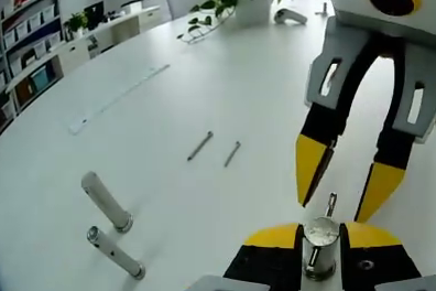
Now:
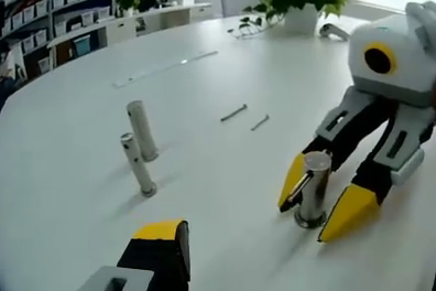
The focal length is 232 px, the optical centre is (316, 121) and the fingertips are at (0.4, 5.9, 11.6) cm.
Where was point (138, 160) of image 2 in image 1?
[115, 251]
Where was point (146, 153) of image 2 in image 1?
[119, 224]
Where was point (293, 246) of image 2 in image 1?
out of view
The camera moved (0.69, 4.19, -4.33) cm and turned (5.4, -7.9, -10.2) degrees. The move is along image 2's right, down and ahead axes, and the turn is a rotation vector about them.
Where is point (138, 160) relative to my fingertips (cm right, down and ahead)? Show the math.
Match in image 1: (115, 251)
Lens distortion: too large to triangulate
Depth ≈ 15.1 cm
Right of the camera ≈ -15.0 cm
Down from the camera ≈ 3.3 cm
From the fingertips = (right, down, depth) - fingertips = (-15.0, 3.3, 15.1) - (0.4, 5.9, 11.6) = (-15.4, -2.6, 3.5) cm
Between the fingers? no
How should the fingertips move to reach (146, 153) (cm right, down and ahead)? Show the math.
Match in image 1: (119, 224)
Lens distortion: too large to triangulate
Depth ≈ 20.2 cm
Right of the camera ≈ -18.5 cm
Down from the camera ≈ 3.6 cm
From the fingertips = (right, down, depth) - fingertips = (-18.5, 3.6, 20.2) - (0.4, 5.9, 11.6) = (-18.9, -2.3, 8.6) cm
Between the fingers? no
